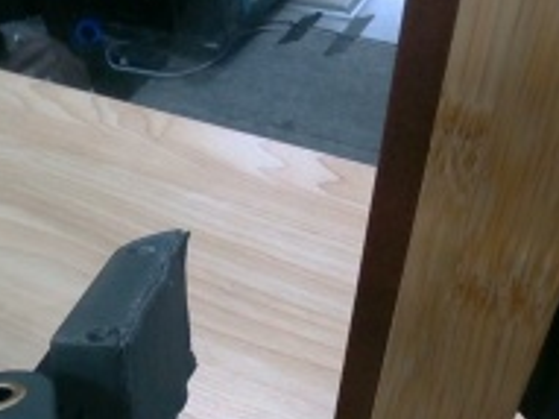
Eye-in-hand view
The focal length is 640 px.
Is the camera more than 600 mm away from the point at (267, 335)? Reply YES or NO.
NO
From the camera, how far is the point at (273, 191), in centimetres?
It's 37 cm away.
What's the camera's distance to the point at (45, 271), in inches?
It's 14 in away.
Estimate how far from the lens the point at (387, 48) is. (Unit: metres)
1.64 m from the camera.
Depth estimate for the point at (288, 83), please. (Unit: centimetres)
About 157 cm.
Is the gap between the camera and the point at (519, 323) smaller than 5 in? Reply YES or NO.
YES
